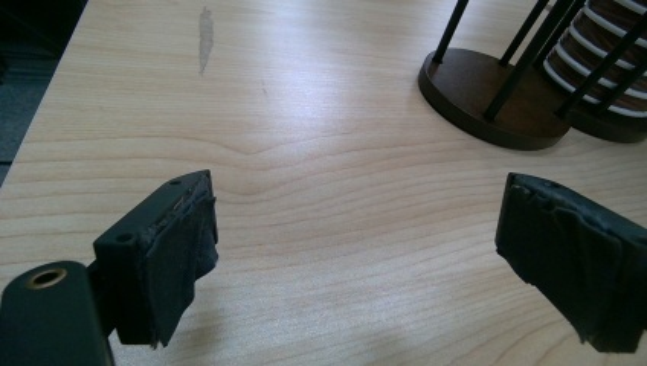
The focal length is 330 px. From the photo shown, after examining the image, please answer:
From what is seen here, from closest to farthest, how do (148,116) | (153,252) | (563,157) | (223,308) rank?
(153,252)
(223,308)
(148,116)
(563,157)

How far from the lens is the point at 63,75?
165 mm

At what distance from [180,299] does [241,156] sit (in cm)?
8.8

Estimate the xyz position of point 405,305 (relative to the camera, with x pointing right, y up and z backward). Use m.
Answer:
(0.031, -0.046, -0.121)

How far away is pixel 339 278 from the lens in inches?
4.85

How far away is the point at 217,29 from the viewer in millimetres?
228

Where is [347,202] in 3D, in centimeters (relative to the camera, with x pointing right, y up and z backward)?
(1.1, -0.9, -14.8)

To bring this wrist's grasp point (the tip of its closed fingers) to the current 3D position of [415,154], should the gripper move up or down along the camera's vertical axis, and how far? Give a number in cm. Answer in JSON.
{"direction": "up", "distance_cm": 2.2}

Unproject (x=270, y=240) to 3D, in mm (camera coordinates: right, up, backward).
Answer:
(-20, -22, -128)

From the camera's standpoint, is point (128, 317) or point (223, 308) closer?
point (128, 317)

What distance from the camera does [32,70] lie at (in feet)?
3.55

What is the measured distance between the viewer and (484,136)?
0.20 meters

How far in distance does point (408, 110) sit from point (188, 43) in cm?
14.6

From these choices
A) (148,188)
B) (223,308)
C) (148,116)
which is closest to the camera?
(223,308)

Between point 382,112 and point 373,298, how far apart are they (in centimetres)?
12.0

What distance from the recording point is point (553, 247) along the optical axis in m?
0.07

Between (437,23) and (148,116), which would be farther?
(437,23)

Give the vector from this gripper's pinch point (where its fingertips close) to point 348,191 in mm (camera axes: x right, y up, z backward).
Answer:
(2, 2, -41)

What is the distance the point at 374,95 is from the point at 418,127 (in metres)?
0.04

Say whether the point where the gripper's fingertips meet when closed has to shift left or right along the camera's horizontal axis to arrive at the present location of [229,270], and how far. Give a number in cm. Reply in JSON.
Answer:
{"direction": "left", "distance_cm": 4.3}

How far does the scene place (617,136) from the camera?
234 mm

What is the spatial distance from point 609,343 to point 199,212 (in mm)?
92

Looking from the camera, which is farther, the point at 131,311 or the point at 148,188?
the point at 148,188

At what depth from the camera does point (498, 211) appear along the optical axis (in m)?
0.16

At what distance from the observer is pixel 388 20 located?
0.31 metres

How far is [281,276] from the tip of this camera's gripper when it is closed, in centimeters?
3.8

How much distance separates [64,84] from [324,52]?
0.16 metres
